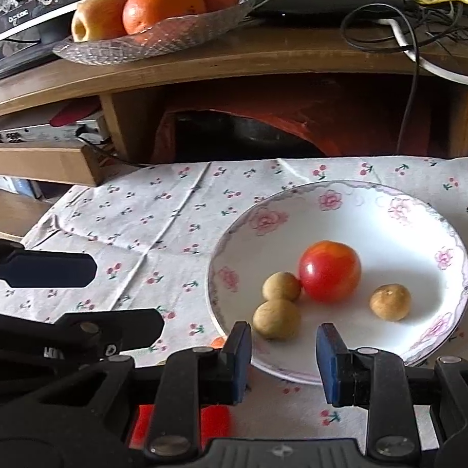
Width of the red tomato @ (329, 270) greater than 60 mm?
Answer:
No.
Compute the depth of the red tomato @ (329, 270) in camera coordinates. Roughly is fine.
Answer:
247 mm.
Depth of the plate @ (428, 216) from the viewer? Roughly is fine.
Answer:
281 mm.
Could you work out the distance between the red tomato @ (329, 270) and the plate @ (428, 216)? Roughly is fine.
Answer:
98 mm.
